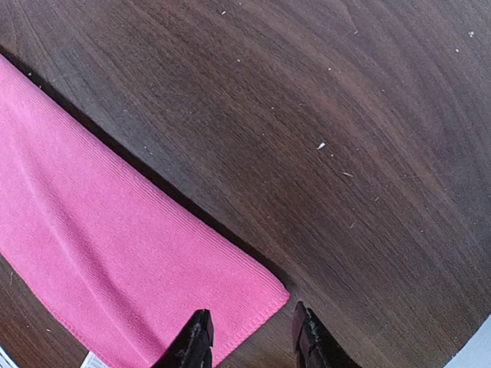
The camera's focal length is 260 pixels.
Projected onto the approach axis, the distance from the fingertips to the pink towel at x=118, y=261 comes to 0.056 meters.
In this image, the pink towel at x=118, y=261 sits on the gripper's left.
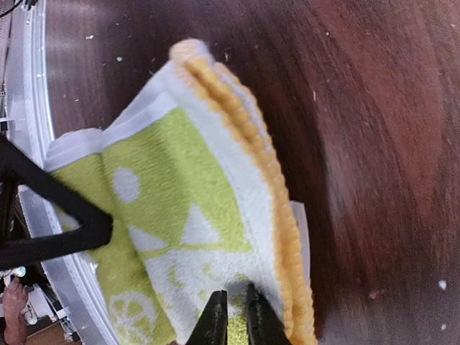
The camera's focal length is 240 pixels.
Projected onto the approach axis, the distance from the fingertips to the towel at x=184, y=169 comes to 0.015 meters.
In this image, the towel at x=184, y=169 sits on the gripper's left.
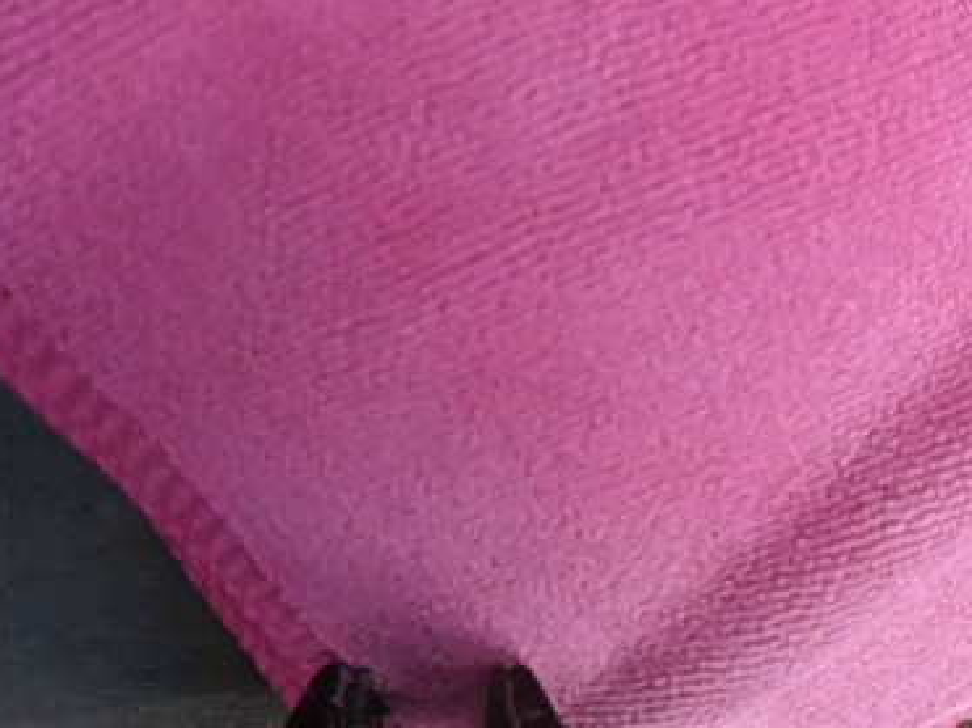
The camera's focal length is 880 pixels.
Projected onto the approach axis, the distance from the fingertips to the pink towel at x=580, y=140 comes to 0.008 meters.
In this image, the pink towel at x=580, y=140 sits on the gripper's right.
